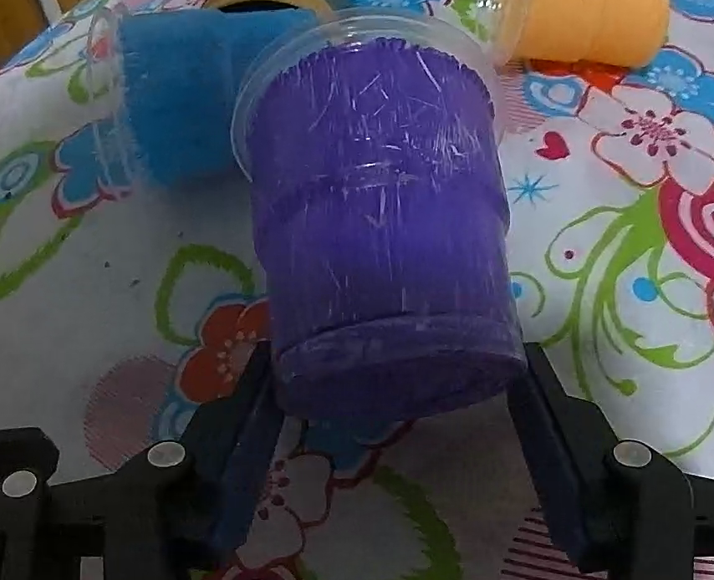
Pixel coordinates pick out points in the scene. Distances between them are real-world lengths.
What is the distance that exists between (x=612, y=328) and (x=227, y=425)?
107 mm

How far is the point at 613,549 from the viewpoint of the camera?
63 mm

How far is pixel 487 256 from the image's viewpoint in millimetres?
97

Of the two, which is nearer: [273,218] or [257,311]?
[273,218]

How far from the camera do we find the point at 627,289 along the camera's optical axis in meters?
0.141

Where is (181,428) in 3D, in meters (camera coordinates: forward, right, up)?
(0.135, -0.049, -0.039)

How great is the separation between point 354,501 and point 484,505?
1.23 inches

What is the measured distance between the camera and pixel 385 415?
4.47 inches

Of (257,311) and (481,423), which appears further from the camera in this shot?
(257,311)

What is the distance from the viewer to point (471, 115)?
0.354 ft

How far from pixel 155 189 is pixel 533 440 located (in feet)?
0.563

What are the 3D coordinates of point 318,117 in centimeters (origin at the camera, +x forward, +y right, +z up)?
(10.3, -0.8, 3.6)

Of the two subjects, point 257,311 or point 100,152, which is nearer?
point 257,311

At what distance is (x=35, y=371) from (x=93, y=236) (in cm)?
6.1

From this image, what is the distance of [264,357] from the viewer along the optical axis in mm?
112

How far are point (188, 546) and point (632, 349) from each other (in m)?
0.121

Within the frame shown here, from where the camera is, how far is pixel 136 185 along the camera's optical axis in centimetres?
20.1

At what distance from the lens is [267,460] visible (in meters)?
0.097

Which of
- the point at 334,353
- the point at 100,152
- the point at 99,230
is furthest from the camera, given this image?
the point at 100,152

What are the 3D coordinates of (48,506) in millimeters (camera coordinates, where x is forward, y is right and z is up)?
(70, -52, -38)

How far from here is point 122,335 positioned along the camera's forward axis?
0.156m

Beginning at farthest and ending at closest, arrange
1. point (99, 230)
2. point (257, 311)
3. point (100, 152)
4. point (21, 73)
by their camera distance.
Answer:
1. point (21, 73)
2. point (100, 152)
3. point (99, 230)
4. point (257, 311)

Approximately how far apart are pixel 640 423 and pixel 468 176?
3.15 inches
